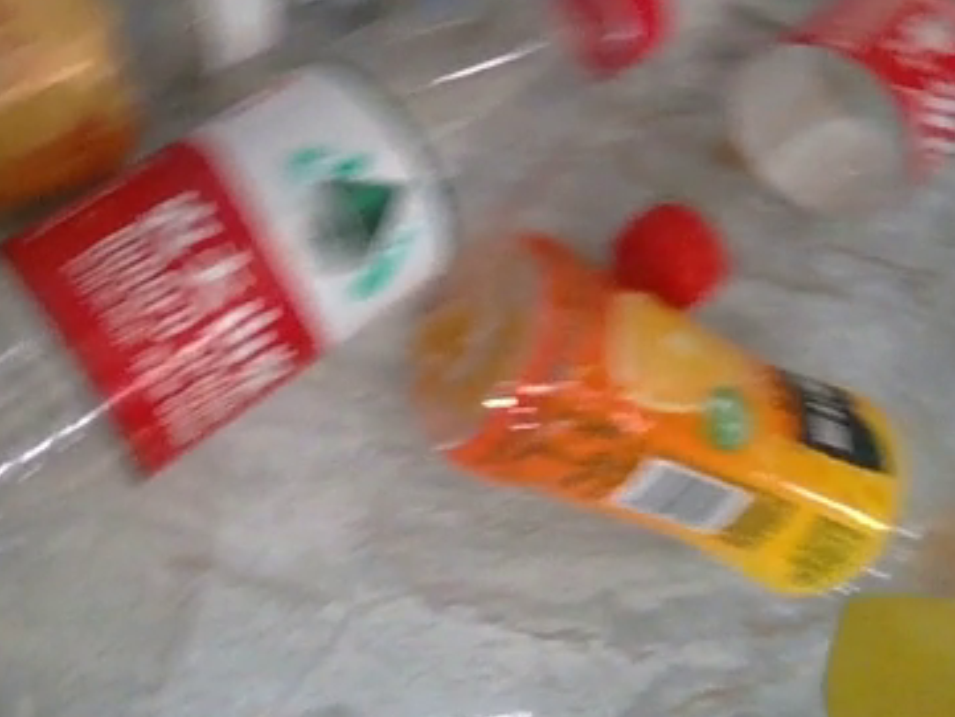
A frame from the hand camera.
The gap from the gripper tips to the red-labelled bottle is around 128 mm.
